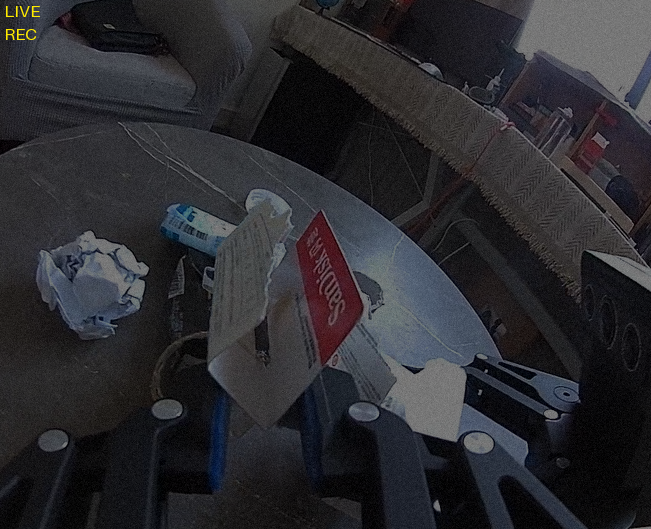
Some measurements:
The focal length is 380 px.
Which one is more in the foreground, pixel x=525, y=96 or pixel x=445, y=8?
pixel x=525, y=96
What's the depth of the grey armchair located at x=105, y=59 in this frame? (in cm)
76.6
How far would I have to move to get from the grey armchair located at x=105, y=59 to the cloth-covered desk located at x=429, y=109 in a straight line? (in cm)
88.6
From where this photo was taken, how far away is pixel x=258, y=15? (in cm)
138.0
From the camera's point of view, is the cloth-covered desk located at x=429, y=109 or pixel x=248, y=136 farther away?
pixel x=248, y=136
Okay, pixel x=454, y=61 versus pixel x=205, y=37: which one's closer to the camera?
pixel x=205, y=37
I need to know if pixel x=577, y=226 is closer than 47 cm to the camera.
No
